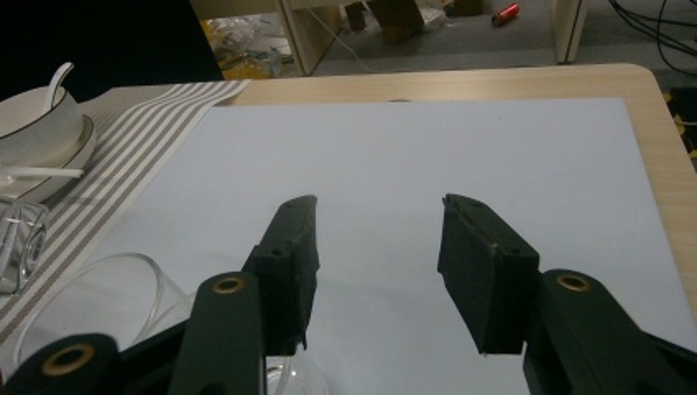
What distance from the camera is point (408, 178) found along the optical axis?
305 mm

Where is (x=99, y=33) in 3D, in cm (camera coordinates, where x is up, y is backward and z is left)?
(51.4, -110.7, 77.7)

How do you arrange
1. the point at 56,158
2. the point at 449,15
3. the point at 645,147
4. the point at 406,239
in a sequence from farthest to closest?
the point at 449,15, the point at 56,158, the point at 645,147, the point at 406,239

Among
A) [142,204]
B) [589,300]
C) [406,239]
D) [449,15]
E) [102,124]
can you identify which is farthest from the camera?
[449,15]

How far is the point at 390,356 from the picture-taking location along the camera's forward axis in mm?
213

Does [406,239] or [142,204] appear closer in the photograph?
[406,239]

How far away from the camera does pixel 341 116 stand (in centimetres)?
38.8

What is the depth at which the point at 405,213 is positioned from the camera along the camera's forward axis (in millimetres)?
282

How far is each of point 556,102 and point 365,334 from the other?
271mm

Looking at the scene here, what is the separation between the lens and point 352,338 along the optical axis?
22.5 cm

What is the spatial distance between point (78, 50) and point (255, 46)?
4.089 feet

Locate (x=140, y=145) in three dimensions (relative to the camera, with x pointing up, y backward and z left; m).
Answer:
(0.065, -0.441, 0.258)

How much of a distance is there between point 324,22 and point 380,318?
6.727 ft

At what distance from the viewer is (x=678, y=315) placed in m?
0.194

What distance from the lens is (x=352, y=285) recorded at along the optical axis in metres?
0.249

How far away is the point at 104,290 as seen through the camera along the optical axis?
0.672ft

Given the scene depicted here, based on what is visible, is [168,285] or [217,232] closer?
[168,285]

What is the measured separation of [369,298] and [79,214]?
328 mm

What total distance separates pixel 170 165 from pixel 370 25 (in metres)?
2.062

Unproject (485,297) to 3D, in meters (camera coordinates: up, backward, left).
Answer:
(-0.020, -0.073, -0.028)

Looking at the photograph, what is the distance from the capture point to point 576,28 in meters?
1.413

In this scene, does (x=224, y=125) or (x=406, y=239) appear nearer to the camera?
(x=406, y=239)

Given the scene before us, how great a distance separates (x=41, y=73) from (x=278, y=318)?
4.217 ft
